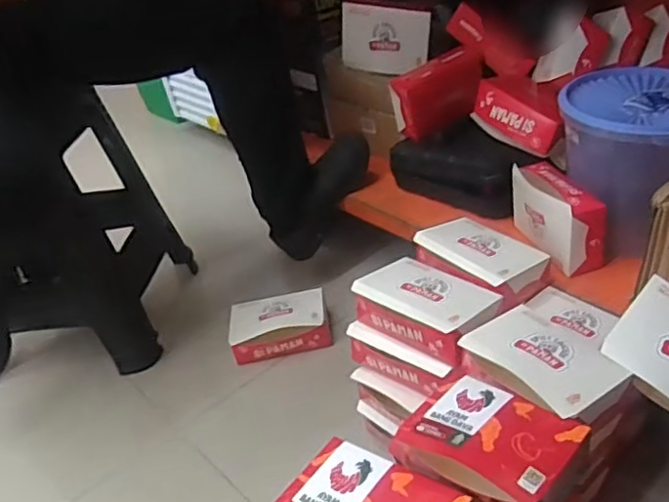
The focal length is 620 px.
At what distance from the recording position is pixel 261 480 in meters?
1.072

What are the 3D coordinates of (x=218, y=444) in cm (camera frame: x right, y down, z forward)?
(-19.9, 34.7, 112.4)

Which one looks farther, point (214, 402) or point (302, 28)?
point (302, 28)

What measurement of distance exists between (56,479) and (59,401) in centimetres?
14.3

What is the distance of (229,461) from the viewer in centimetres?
110.5

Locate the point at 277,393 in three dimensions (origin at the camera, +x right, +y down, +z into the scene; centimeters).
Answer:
(-9.7, 26.1, 113.9)

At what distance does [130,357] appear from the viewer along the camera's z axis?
1.205 metres

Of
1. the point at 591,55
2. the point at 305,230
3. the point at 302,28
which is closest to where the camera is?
the point at 591,55

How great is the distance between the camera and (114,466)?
3.638 ft

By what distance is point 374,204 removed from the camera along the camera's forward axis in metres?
1.219

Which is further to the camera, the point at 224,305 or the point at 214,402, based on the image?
the point at 224,305

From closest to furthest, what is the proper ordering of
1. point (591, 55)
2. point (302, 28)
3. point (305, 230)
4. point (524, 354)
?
point (524, 354)
point (591, 55)
point (305, 230)
point (302, 28)

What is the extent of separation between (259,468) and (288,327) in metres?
0.250

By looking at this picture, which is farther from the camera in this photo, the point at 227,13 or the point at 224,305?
the point at 224,305

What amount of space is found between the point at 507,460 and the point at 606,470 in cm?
29.4

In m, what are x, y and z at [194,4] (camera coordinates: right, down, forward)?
(-0.217, -0.399, 1.100)

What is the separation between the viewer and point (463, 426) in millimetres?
613

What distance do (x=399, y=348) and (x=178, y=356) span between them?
556 mm

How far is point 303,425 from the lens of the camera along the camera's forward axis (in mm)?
1100

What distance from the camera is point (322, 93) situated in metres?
1.444

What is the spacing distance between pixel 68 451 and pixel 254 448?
0.995 ft

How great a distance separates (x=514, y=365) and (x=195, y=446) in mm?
676

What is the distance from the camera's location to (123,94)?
2245 mm
